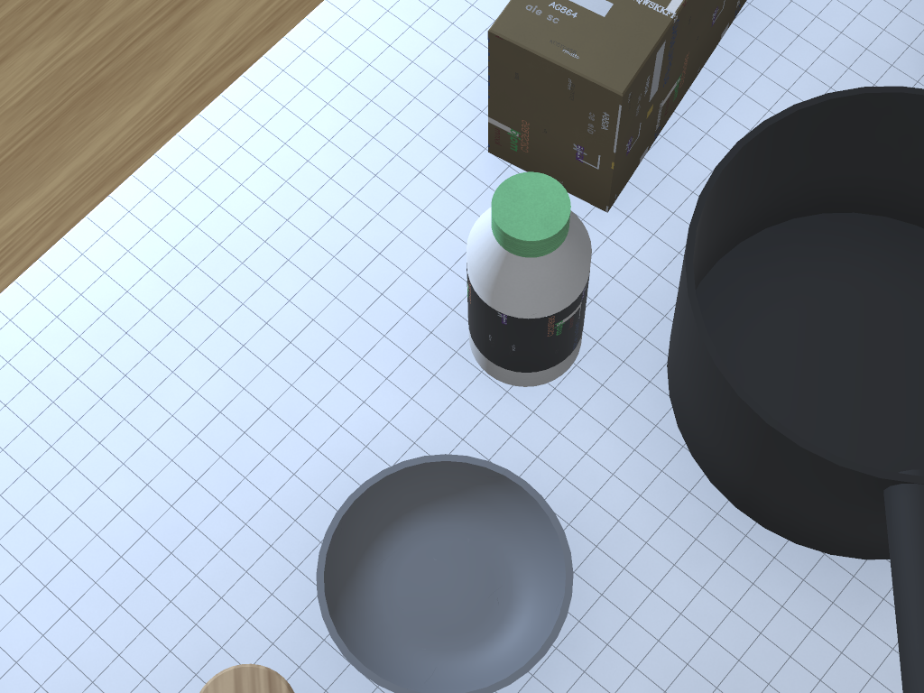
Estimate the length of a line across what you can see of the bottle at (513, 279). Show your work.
Real size ≈ 4.8 cm
Endpoints: (467, 279), (588, 279)
Size in the image = 588 - 467 = 121 px
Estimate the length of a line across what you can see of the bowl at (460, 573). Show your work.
Real size ≈ 10.1 cm
Endpoints: (317, 573), (573, 573)
Size in the image = 573 - 317 = 256 px
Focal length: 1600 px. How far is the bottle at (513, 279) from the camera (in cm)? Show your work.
Distance from the camera = focal length * real size / size in the image = 1600 * 4.8 / 121 = 63.5 cm
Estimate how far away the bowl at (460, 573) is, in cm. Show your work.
Distance from the camera = focal length * real size / size in the image = 1600 * 10.1 / 256 = 63.1 cm
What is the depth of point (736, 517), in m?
0.664
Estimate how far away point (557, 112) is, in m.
0.679
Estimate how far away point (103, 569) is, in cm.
65.8
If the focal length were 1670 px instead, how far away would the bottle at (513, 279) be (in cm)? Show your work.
Distance from the camera = focal length * real size / size in the image = 1670 * 4.8 / 121 = 66.2 cm
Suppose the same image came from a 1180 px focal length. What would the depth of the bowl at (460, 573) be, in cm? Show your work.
Distance from the camera = focal length * real size / size in the image = 1180 * 10.1 / 256 = 46.6 cm
